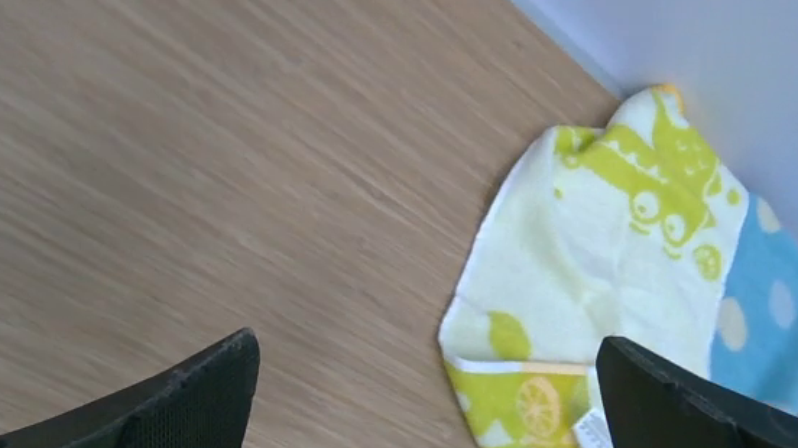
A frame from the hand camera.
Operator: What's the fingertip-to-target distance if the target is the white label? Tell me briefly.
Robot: About 24.8 cm.
